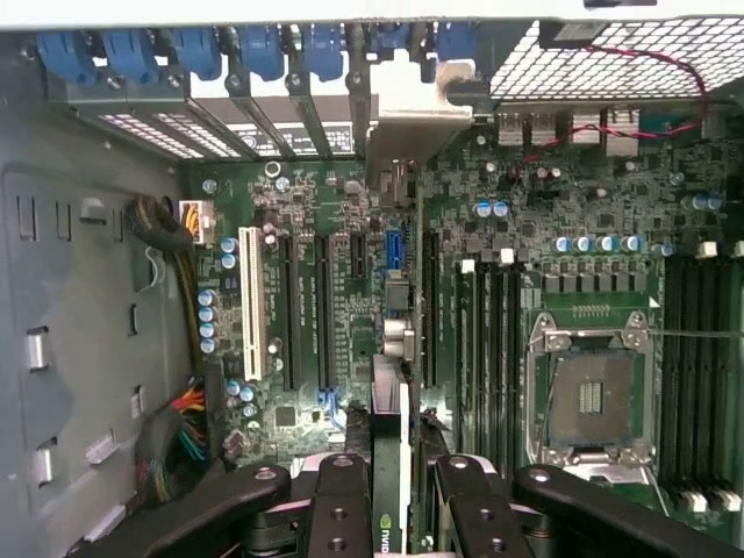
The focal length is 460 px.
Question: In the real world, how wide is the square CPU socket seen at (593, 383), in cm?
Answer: 4.7 centimetres.

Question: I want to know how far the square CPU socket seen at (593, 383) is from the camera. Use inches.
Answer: 10.7 inches.

